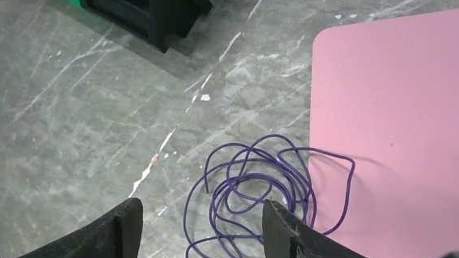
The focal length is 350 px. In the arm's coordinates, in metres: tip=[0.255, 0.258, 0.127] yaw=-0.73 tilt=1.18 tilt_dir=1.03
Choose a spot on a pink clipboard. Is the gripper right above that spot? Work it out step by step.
Pink clipboard: at (431, 92)
Spot straight below the gripper: (273, 229)
Error right in the picture ≈ 0.110 m
Error up in the picture ≈ 0.085 m
Picture right, in the arm's axes = (cos(yaw), sin(yaw)) = (cos(-0.73), sin(-0.73)) = (0.745, -0.667)
Picture up, in the arm's axes = (-sin(yaw), cos(yaw)) = (0.667, 0.745)
Move = error right × picture right + error up × picture up = 0.110 × (0.745, -0.667) + 0.085 × (0.667, 0.745) = (0.139, -0.010) m
Target = tip + move = (0.255, 0.258) + (0.139, -0.010) = (0.394, 0.248) m
Distance to move = √(0.139² + (-0.010)²) = 0.139 m
Lined up (within 0.02 m)? 0.139 ≥ 0.02, so no
